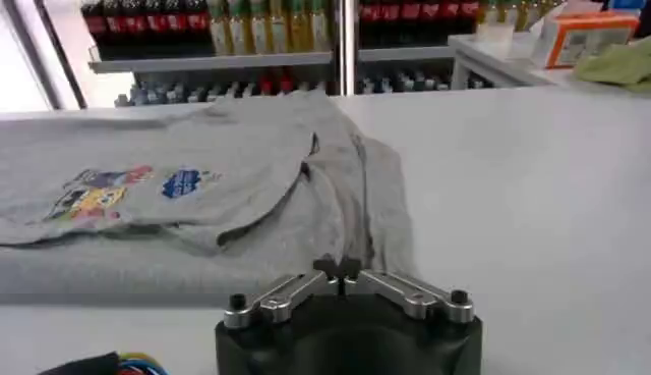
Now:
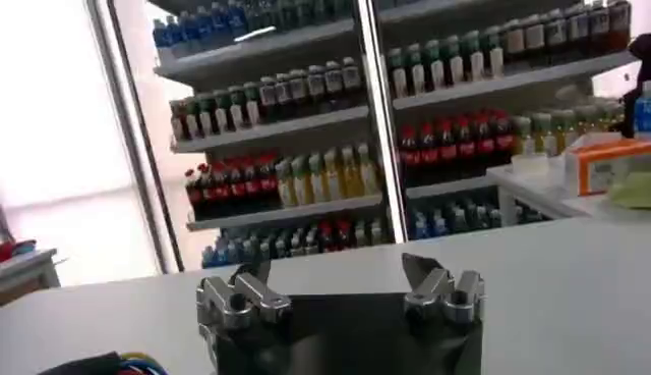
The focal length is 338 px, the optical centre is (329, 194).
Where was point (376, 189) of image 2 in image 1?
[327, 44]
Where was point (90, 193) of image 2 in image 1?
out of view
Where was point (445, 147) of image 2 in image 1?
[407, 5]
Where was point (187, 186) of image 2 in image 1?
[84, 10]
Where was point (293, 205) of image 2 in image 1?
[228, 53]
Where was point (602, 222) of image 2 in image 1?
[570, 93]
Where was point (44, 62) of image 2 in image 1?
out of view
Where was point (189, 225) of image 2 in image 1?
[93, 65]
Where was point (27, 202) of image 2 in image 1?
out of view
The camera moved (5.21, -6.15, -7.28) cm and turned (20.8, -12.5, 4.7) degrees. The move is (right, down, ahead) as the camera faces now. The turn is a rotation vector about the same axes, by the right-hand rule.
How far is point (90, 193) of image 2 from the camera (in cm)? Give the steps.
In image 1: out of view, so can't triangulate
Depth ~ 229.8 cm
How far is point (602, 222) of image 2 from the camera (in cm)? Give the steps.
In image 1: (570, 93)
Lens distortion: small
Corrected for the turn = (570, 93) rotated by (-20.8, 12.5, -4.7) degrees = (678, 186)
Disparity in x = 678 - 602 = 76 px
Pixels from centre = 678 - 329 = 349 px
Depth = (focal length * move right - pixels from centre * move ahead) / disparity = (338 * 5.21 - 349 * (-7.28)) / 76 = (1760.98 - (-2540.72)) / 76 = 4301.7 / 76 = 56.6 cm
